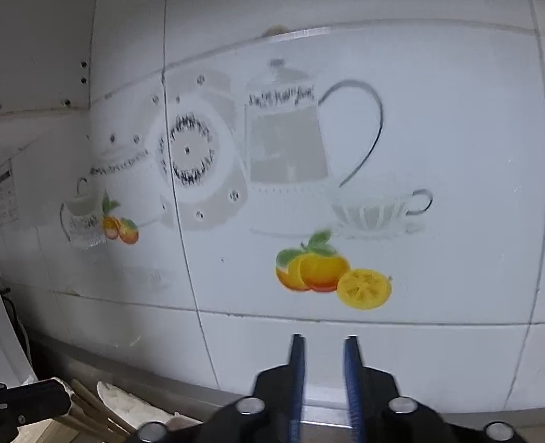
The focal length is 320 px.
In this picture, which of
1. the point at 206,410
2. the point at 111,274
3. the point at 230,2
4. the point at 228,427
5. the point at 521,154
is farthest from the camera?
the point at 111,274

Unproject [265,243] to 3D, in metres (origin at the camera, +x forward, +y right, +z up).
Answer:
(0.279, -0.006, -0.019)

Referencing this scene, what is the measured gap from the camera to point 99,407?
446mm

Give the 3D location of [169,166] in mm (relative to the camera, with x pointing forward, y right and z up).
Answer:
(299, -101, 55)

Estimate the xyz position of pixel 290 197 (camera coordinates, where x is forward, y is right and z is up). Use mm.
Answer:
(260, 15, 19)

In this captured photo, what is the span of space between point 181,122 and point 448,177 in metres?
0.233

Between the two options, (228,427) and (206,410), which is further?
(206,410)

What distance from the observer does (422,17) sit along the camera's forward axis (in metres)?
0.190

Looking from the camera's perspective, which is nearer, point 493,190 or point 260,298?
point 493,190

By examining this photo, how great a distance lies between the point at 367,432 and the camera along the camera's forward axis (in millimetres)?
64

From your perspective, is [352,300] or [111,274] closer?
[352,300]

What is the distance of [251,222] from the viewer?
0.279 meters

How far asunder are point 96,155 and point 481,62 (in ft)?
1.287

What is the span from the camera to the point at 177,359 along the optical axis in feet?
1.189

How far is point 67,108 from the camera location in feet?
0.976

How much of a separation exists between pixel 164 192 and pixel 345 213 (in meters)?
0.177

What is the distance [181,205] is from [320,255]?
142 millimetres

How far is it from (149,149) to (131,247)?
0.114 m

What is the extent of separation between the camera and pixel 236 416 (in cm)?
6.8

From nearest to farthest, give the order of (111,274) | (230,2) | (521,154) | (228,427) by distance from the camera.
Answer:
(228,427) < (521,154) < (230,2) < (111,274)

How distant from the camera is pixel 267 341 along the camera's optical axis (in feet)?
0.996

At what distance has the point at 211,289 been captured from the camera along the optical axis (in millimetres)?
313

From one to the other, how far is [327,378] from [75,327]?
428 millimetres
